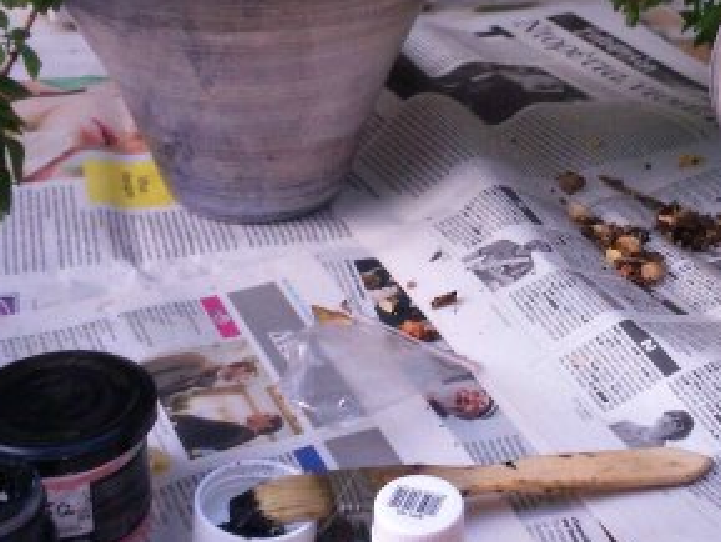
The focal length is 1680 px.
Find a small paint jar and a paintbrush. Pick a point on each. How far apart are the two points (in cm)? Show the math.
Small paint jar: at (73, 443), depth ≈ 66.1 cm
Paintbrush: at (485, 478), depth ≈ 72.6 cm
Offset across the image ≈ 16.5 cm
Depth offset = 72.6 - 66.1 = 6.5 cm
Distance = √(offset across the image² + depth offset²) = √(16.5² + 6.5²) = 17.7 cm
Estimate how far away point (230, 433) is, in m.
0.775
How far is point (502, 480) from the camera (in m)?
0.727
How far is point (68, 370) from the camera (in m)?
0.703
